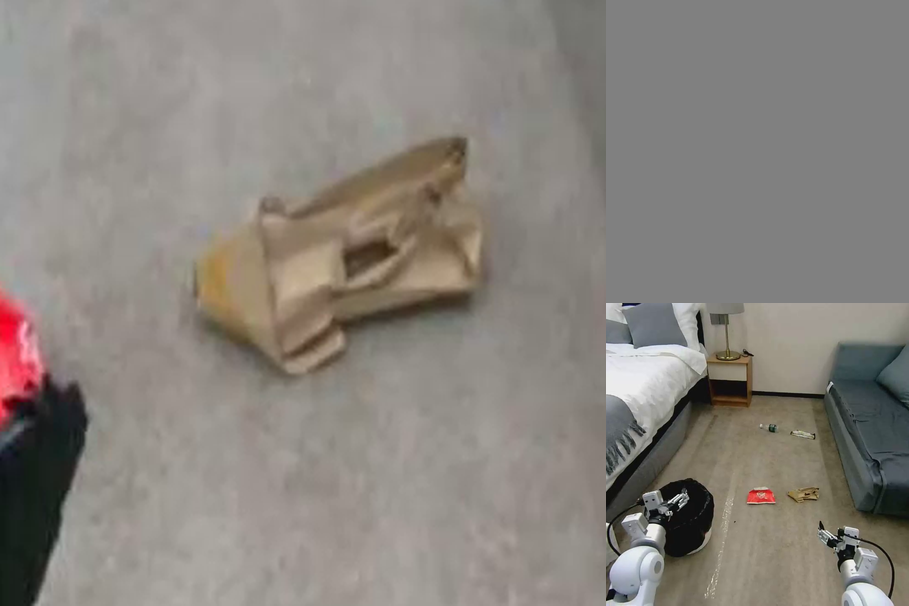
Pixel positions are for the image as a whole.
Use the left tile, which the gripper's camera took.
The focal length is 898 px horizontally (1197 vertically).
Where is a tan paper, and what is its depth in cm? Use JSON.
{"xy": [350, 257], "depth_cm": 52.8}
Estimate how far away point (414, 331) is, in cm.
54.0
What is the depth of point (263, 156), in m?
0.64
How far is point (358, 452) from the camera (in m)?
0.50
